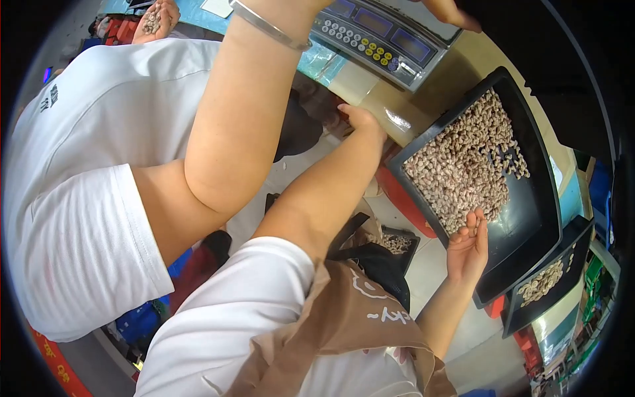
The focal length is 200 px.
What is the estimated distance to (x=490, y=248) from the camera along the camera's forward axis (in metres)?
0.360

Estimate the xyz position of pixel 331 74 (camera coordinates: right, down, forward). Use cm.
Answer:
(3.1, -26.4, 34.6)

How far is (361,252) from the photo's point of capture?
1.249ft

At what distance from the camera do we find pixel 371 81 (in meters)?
0.331

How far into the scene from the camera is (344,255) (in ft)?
1.249

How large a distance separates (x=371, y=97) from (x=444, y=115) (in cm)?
15.0

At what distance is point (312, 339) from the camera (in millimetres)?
148

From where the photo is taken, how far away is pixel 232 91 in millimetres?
93

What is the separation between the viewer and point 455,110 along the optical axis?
0.782 feet

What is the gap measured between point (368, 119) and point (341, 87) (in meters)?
0.097

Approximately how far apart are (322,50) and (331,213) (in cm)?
33.6

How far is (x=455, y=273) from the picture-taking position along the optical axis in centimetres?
26.3

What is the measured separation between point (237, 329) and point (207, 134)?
5.26 inches

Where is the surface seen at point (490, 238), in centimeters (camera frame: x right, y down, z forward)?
(42.3, 7.8, 35.6)

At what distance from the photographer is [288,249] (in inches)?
7.28

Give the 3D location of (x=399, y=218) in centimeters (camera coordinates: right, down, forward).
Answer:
(48.2, 7.1, 111.7)

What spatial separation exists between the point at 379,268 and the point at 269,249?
26.3 centimetres
